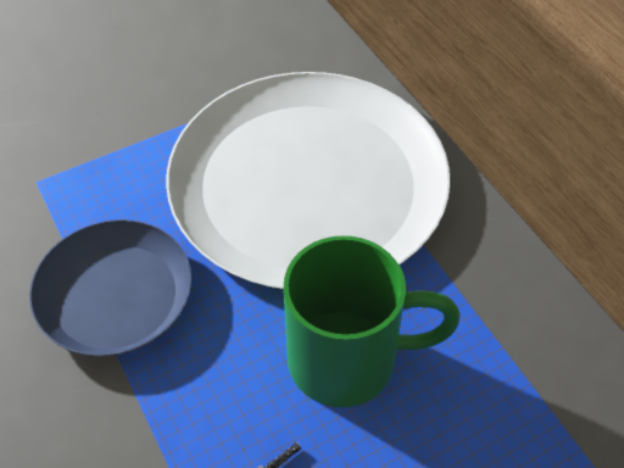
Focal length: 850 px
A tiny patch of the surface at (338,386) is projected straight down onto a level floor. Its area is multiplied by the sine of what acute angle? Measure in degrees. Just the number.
0
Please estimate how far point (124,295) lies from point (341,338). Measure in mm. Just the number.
188
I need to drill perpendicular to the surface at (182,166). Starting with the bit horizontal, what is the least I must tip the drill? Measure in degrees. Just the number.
58
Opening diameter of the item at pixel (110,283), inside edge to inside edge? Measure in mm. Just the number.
107
